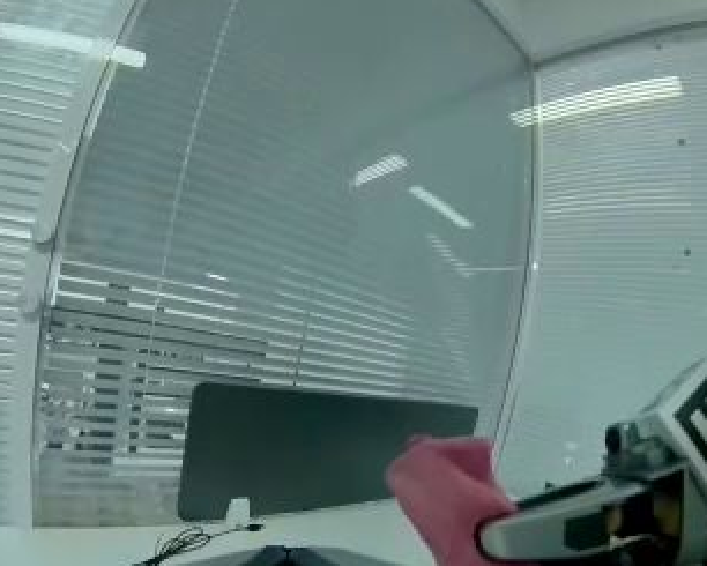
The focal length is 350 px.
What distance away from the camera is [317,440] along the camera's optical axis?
1.933ft

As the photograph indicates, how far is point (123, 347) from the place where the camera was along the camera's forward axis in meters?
0.436

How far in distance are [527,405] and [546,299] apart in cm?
35.7

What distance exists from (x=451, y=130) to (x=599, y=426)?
94.0 cm

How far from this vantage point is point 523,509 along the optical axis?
19.4 cm

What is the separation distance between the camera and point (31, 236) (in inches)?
14.65

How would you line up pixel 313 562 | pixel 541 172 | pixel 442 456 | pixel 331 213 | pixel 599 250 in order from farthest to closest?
pixel 541 172, pixel 599 250, pixel 331 213, pixel 442 456, pixel 313 562

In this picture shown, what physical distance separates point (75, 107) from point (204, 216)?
0.254 meters

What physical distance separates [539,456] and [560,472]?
8.4 cm

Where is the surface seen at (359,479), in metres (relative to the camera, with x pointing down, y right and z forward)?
(0.406, 0.024, 0.657)

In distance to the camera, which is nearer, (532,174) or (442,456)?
(442,456)

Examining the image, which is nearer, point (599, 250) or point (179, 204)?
point (179, 204)

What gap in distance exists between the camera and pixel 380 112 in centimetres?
80.5

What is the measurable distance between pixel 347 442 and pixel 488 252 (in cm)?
71.1

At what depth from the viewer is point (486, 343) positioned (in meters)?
1.043

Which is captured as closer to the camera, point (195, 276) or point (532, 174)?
point (195, 276)

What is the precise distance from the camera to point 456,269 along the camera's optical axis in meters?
0.948

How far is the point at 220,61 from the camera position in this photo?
1.883ft

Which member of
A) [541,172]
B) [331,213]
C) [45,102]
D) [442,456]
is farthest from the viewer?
[541,172]

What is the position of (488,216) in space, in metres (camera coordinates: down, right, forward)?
(-0.207, 0.401, 1.070)

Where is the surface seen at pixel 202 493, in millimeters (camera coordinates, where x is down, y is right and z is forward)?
(324, -233, 442)

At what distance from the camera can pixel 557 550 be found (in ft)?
0.505

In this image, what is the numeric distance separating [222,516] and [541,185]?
142.2 cm
